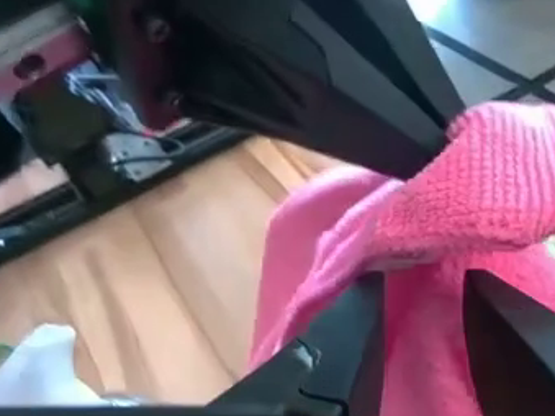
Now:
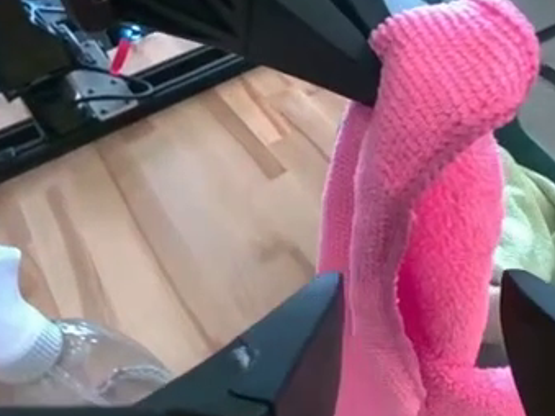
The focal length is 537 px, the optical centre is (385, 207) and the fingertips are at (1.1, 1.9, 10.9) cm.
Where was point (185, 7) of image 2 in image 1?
[253, 106]
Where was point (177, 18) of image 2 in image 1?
[243, 115]
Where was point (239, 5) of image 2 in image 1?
[312, 104]
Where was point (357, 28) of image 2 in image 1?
[434, 121]
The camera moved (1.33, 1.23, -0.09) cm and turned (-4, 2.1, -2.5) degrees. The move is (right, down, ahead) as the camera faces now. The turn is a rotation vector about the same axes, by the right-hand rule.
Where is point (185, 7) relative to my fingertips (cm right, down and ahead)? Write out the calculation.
In image 1: (253, 106)
Lens distortion: small
Without the rotation = (253, 106) rotated by (4, -2.1, 2.5) degrees = (235, 59)
Parallax in y = 59 - 7 = 52 px
Pixels from centre = 59 - 207 = -148 px
Depth = (focal length * move down - pixels from centre * move ahead) / parallax = (537 * 1.23 - (-148) * (-0.09)) / 52 = (660.51 - 13.32) / 52 = 647.19 / 52 = 12.4 cm
Right of the camera = (x - centre x) * depth / focal length = (185 - 385) * 12.4 / 537 = -4.6 cm
Down from the camera = (y - centre y) * depth / focal length = (7 - 207) * 12.4 / 537 = -4.6 cm
Offset = (right, down, depth) - fingertips = (-4.6, -4.6, 12.4) - (1.1, 1.9, 10.9) = (-5.7, -6.5, 1.5) cm
If I closed now, would that point be between the fingertips? no
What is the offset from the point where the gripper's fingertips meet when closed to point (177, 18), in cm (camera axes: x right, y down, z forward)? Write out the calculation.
In image 1: (243, 115)
Lens distortion: small
Without the rotation = (243, 115) rotated by (4, -2.1, 2.5) degrees = (225, 68)
Parallax in y = 68 - 18 = 50 px
Pixels from centre = 68 - 207 = -139 px
Depth = (focal length * move down - pixels from centre * move ahead) / parallax = (537 * 1.23 - (-139) * (-0.09)) / 50 = (660.51 - 12.51) / 50 = 648 / 50 = 13.0 cm
Right of the camera = (x - centre x) * depth / focal length = (177 - 385) * 13.0 / 537 = -5.0 cm
Down from the camera = (y - centre y) * depth / focal length = (18 - 207) * 13.0 / 537 = -4.6 cm
Offset = (right, down, depth) - fingertips = (-5.0, -4.6, 13.0) - (1.1, 1.9, 10.9) = (-6.1, -6.5, 2.1) cm
If I closed now, would that point be between the fingertips? no
